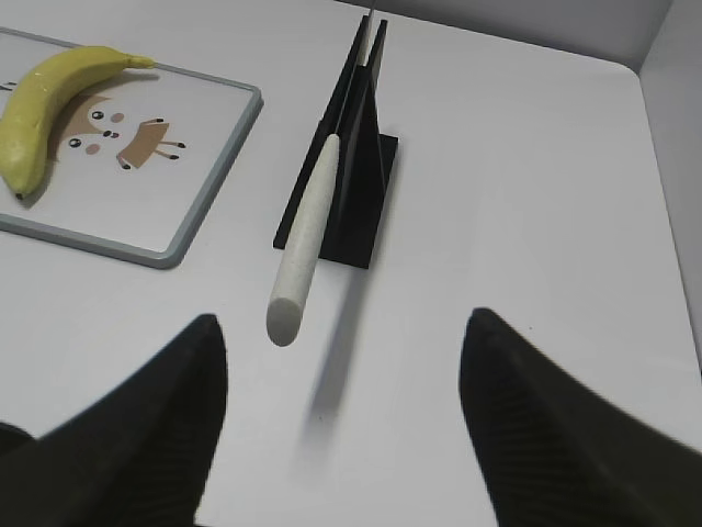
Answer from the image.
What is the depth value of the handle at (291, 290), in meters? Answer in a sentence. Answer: The camera is separated from the handle at (291, 290) by 0.273 m.
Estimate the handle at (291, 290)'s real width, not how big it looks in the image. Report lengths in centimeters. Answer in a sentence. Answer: The span of the handle at (291, 290) from edge to edge is 1.8 cm.
